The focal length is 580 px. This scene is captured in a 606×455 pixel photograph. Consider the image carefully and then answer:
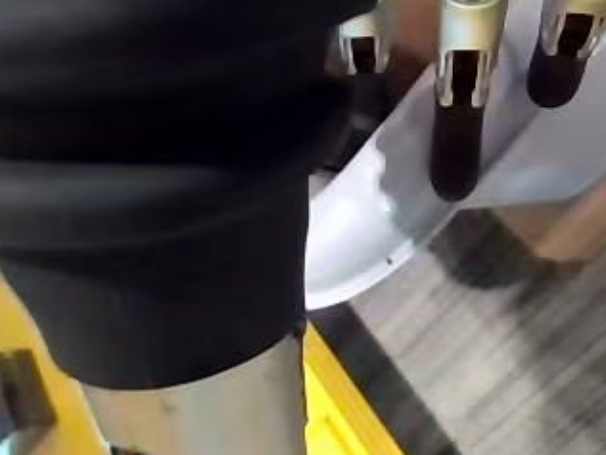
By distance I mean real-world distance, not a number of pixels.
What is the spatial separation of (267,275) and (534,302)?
0.605 meters

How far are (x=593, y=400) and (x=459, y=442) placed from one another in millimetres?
161

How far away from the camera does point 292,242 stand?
0.064 m

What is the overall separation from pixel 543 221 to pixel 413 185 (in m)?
0.292

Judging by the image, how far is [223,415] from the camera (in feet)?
0.224

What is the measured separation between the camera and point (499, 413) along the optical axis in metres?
0.621

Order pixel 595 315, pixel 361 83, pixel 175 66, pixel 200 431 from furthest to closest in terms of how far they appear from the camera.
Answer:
pixel 595 315 > pixel 361 83 > pixel 200 431 > pixel 175 66

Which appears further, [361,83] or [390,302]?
[390,302]

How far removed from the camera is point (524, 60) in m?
0.166

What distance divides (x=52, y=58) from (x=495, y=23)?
0.109m

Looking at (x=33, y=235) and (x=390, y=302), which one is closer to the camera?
(x=33, y=235)

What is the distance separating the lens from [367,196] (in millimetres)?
182

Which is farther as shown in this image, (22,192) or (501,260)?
(501,260)

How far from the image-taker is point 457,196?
0.172 m

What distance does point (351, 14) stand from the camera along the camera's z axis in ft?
0.206

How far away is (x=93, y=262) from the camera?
2.34 inches

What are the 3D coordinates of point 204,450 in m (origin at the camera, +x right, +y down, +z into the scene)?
(-0.012, 0.027, 0.071)

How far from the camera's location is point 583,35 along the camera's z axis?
0.425ft

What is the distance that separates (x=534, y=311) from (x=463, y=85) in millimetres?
523

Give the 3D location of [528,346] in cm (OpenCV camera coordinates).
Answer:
(24.5, 12.9, 60.6)

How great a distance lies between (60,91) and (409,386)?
2.259 feet

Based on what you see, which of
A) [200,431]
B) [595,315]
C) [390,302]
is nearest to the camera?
[200,431]

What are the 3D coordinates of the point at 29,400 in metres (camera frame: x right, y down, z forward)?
(-0.319, 0.205, 0.724)
